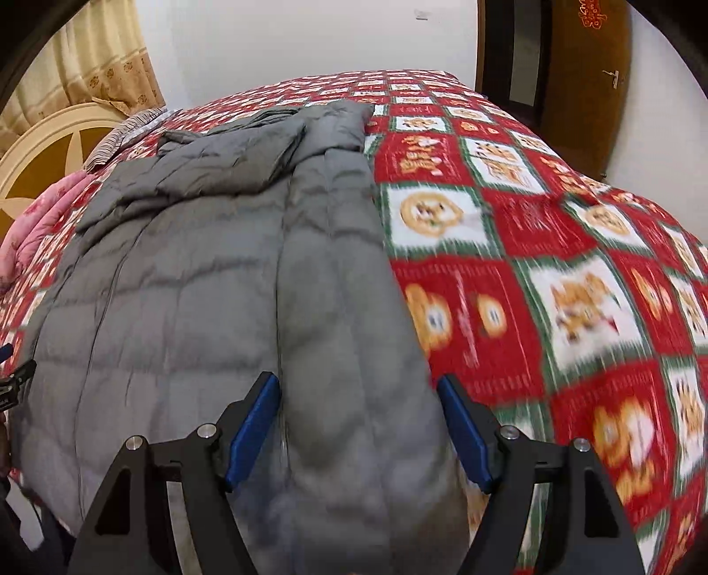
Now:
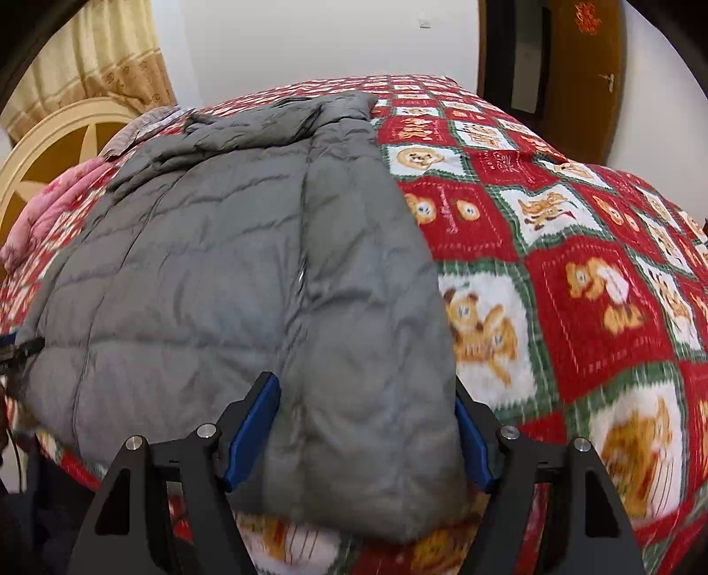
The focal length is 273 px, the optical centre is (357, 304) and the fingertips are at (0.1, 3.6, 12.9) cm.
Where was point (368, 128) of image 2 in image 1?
[362, 165]
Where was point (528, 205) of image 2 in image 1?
[561, 291]
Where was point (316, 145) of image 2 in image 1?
[294, 200]
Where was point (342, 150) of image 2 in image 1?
[327, 215]
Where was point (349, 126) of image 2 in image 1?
[338, 165]
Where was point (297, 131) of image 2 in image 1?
[271, 172]
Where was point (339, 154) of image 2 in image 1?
[322, 224]
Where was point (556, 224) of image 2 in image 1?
[595, 340]
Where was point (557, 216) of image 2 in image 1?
[596, 323]
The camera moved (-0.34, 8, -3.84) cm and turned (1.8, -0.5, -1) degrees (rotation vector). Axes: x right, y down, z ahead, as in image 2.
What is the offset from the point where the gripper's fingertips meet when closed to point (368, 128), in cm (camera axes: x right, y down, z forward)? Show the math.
In image 1: (362, 165)
Lens distortion: too large to triangulate
Depth by eye ~ 24.6 cm
Right of the camera ~ 1.2 cm
Down from the camera ~ -18.8 cm
From the fingertips = (right, down, depth) - fingertips = (1.2, -18.8, 24.6) - (0.1, 3.6, 12.9) = (1.1, -22.4, 11.7) cm
Between the fingers? no
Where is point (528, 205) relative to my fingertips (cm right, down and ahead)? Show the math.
In image 1: (561, 291)
Lens distortion: too large to triangulate
Depth by eye ~ 17.5 cm
Right of the camera ~ 13.6 cm
Down from the camera ~ -7.8 cm
From the fingertips = (right, down, depth) - fingertips = (13.6, -7.8, 17.5) - (0.1, 3.6, 12.9) = (13.5, -11.4, 4.6) cm
Between the fingers? no
